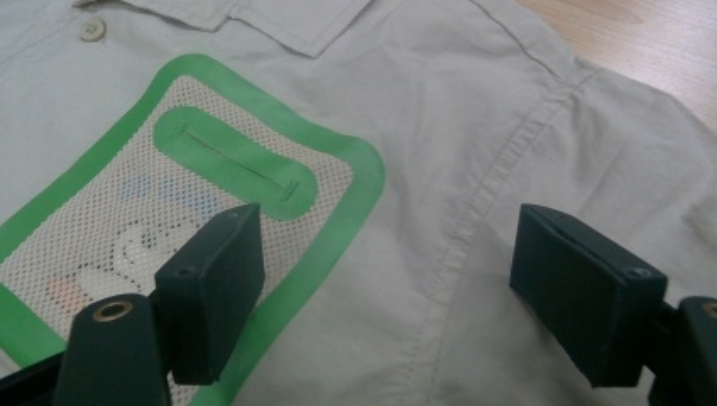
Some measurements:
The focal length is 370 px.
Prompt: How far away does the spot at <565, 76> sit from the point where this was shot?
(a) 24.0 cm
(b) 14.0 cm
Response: b

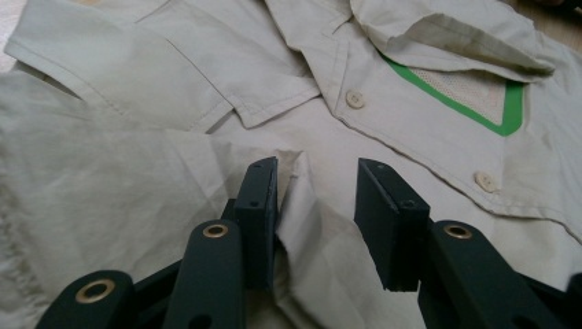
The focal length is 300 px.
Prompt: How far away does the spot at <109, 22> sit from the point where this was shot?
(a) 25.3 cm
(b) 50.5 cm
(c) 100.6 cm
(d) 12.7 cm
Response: d

